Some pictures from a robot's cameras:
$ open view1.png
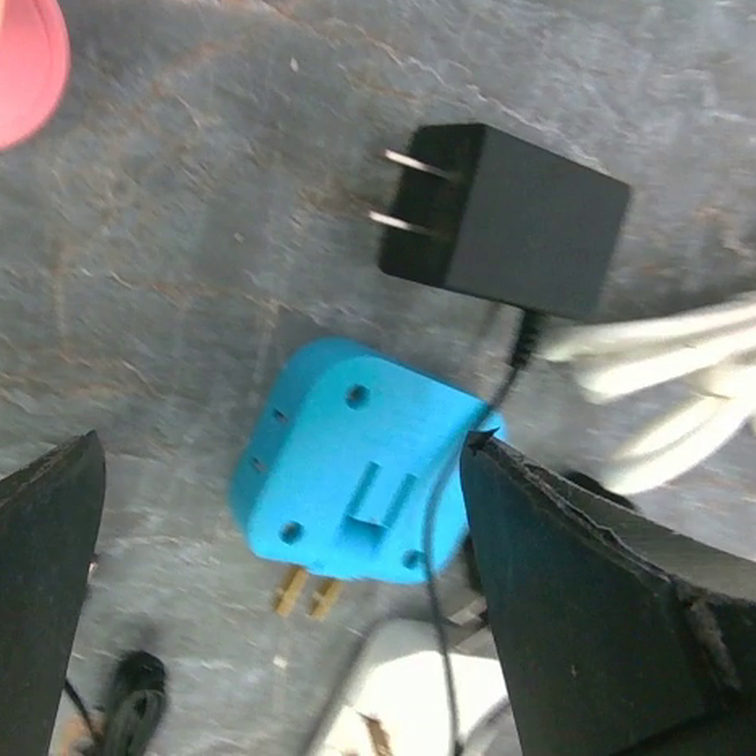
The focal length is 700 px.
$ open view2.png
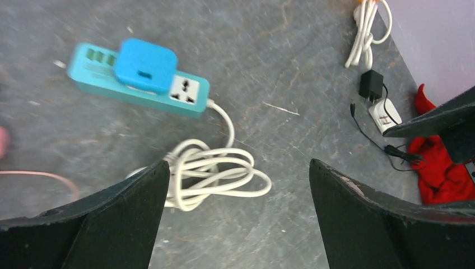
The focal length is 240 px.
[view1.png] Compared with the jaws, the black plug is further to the right in the image.
